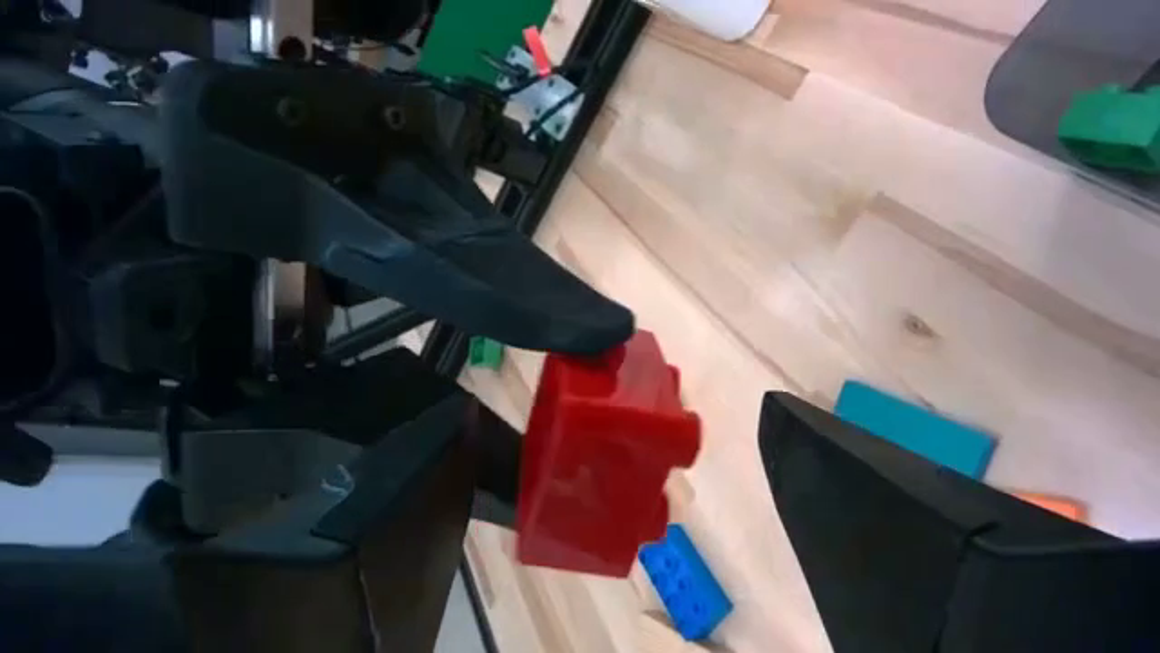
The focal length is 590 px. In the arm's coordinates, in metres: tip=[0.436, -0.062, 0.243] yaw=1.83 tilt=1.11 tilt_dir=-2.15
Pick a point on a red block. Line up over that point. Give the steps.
Red block: at (599, 456)
Spot straight below the gripper: (1069, 495)
Gap right in the picture: about 0.015 m (measured in the arm's xy plane; from this camera angle, the point appears left of the landing spot)
Gap up in the picture: about -0.009 m (measured in the arm's xy plane; from this camera angle, the point appears above the landing spot)
Picture right, in the arm's axes = (cos(yaw), sin(yaw)) = (cos(1.83), sin(1.83)) = (-0.256, 0.967)
Picture up, in the arm's axes = (-sin(yaw), cos(yaw)) = (-0.967, -0.256)
Move = gap right * picture right + gap up * picture up = 0.015 * (-0.256, 0.967) + (-0.009) * (-0.967, -0.256) = (0.005, 0.017) m
Goal = tip + move = (0.436, -0.062) + (0.005, 0.017) = (0.441, -0.045) m
Length of the move = sqrt(0.005^2 + 0.017^2) = 0.018 m
Lined up to begin with (within 0.02 m)? 0.018 < 0.02, so yes
